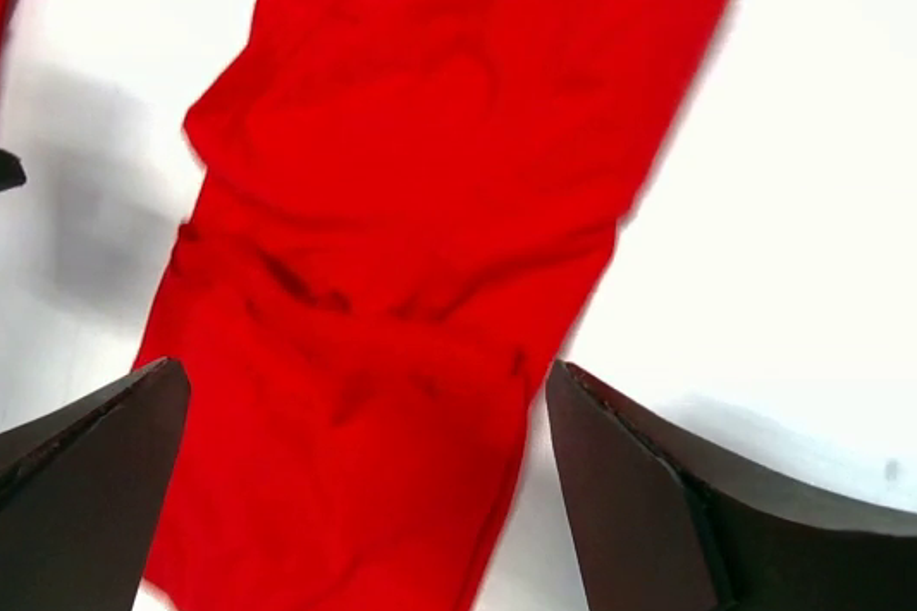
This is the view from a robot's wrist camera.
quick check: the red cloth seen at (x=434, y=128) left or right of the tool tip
right

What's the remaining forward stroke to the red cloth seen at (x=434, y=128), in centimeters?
about 17.3cm

